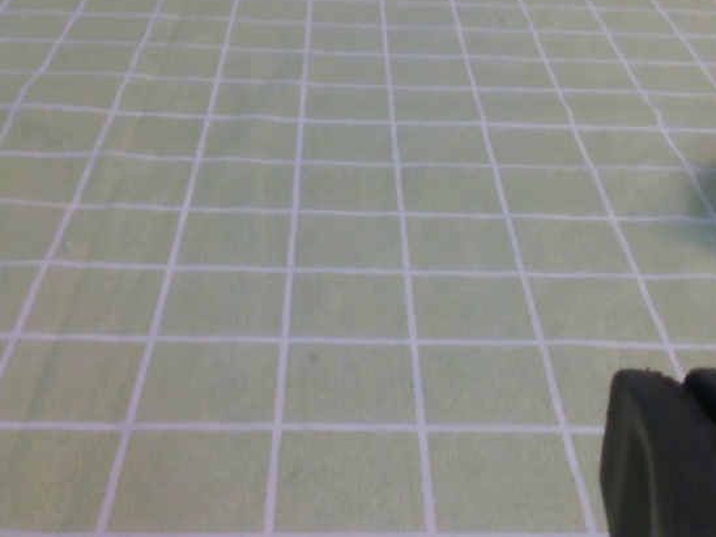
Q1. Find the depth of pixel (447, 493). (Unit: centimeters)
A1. 24.7cm

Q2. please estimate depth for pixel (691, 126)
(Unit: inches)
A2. 16.8in

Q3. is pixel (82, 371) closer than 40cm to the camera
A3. yes

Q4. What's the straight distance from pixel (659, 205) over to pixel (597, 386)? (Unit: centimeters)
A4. 12.5cm

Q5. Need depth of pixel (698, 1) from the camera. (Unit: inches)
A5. 22.2in

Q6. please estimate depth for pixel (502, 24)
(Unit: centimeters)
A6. 52.2cm

